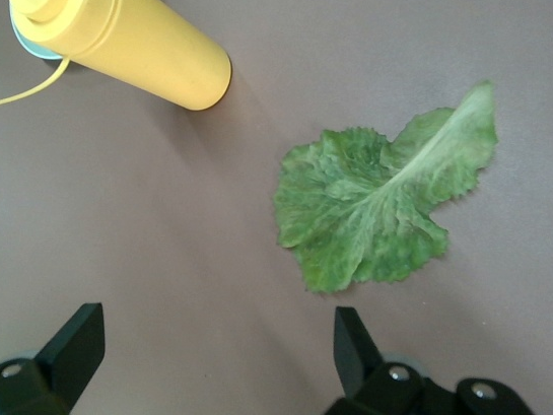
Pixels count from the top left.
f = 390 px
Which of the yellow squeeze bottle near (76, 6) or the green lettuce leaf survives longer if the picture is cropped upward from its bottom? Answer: the yellow squeeze bottle
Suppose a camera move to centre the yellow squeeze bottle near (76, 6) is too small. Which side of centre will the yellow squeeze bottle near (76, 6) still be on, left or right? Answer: left
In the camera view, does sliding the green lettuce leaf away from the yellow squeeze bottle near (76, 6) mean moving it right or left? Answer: right
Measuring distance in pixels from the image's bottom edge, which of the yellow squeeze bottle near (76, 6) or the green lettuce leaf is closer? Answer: the green lettuce leaf
